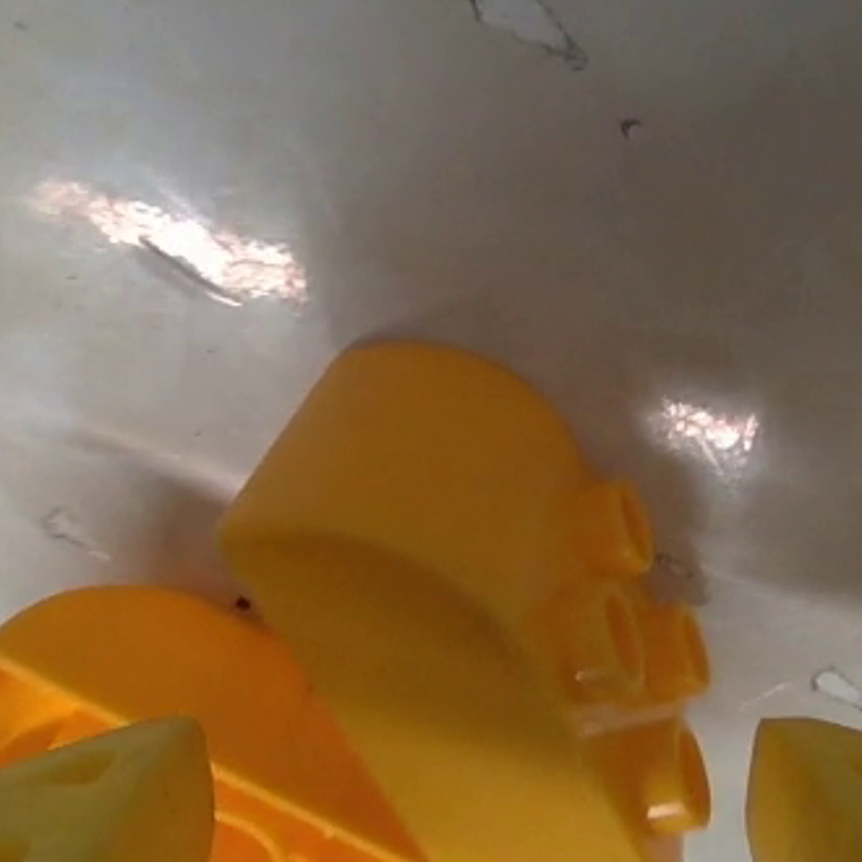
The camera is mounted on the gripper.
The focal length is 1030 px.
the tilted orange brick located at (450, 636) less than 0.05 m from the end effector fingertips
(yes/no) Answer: Yes
